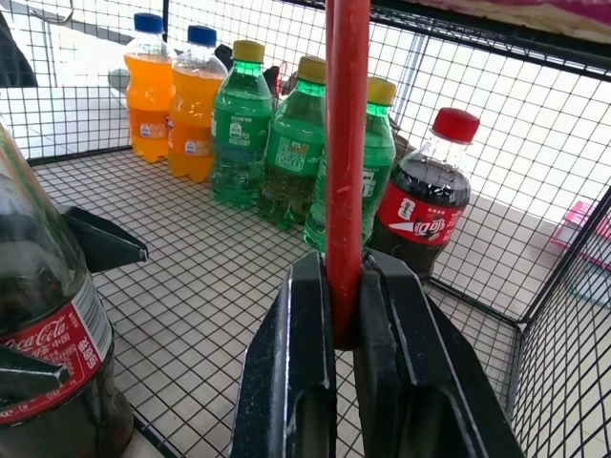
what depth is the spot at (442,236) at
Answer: 28.6 cm
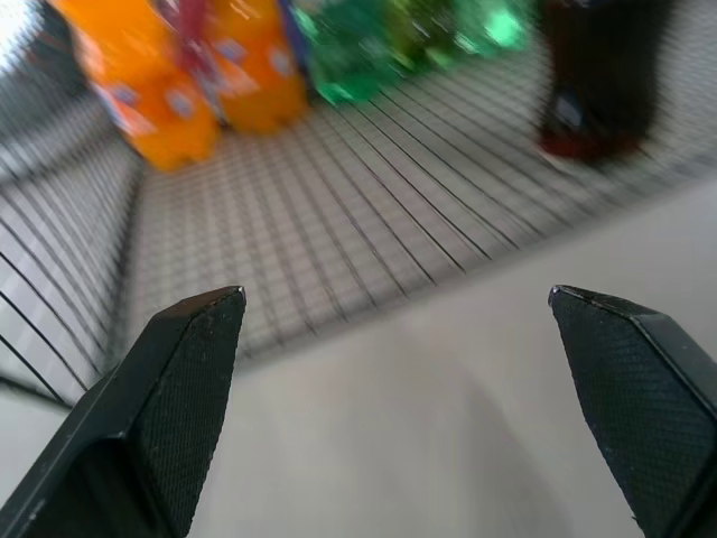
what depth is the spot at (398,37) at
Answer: 33.1 cm
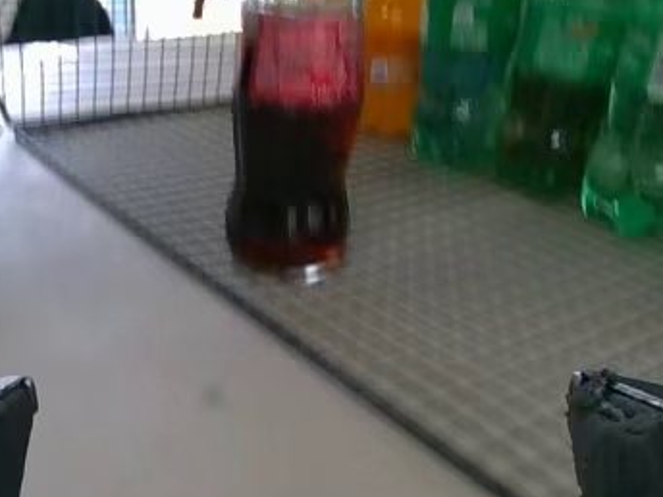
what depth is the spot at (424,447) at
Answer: 23.3 cm
